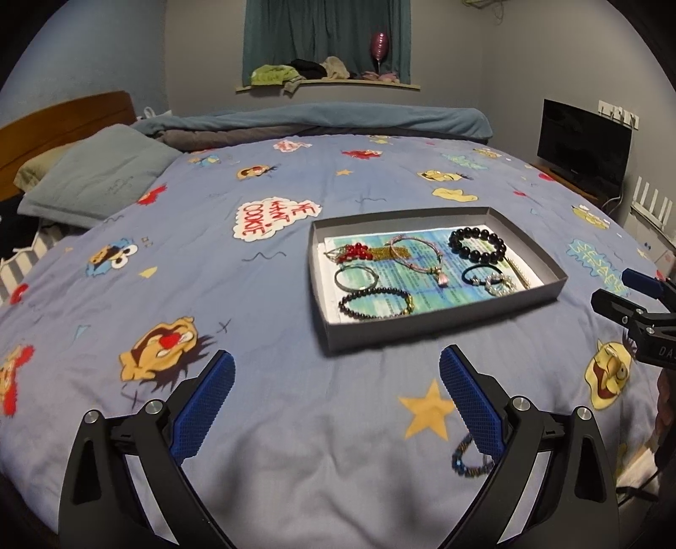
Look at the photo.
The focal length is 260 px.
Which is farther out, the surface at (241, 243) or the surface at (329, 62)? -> I'd go with the surface at (329, 62).
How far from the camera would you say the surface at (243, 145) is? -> 36.8 in, roughly.
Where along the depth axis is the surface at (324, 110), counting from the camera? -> Estimated at 40.2 in.
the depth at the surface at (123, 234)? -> Maybe 15.3 in.
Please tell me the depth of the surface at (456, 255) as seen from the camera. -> Depth: 12.9 in.
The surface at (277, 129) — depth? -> Approximately 39.4 in.
